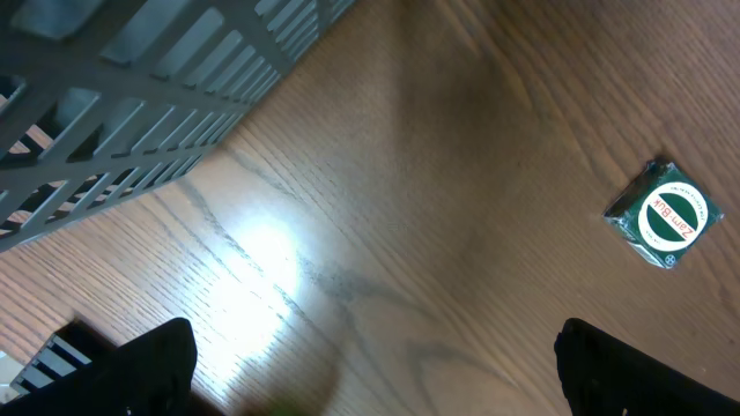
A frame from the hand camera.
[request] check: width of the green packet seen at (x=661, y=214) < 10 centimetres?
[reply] yep
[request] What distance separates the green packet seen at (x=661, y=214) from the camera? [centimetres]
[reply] 30.1 centimetres
